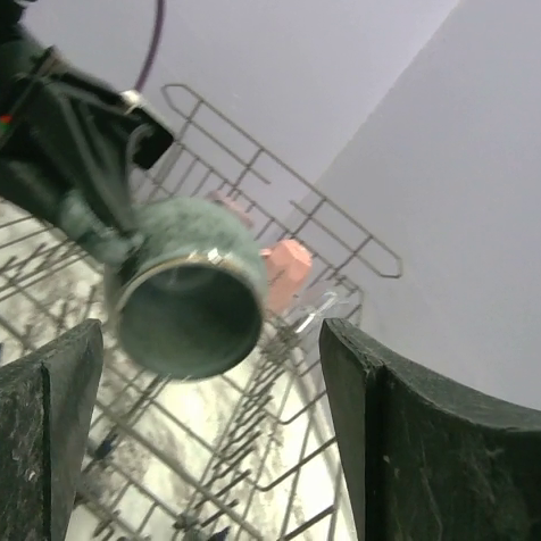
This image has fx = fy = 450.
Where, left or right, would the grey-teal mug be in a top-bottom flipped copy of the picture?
left
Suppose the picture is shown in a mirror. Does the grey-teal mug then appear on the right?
yes
